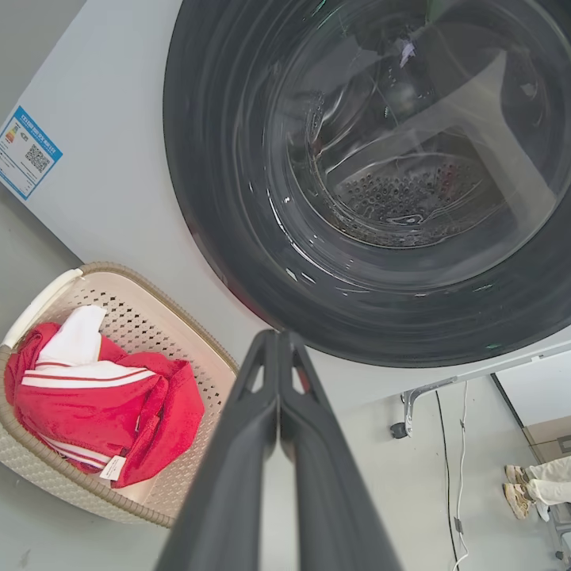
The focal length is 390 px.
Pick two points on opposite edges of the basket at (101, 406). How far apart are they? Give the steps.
True span ~ 21.1 cm
Edges: (53, 494), (163, 295)
Apparent span = sqrt((163 - 53)**2 + (494 - 295)**2) = 227 px
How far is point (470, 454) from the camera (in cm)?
177.9
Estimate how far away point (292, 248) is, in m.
0.407
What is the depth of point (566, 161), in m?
0.331
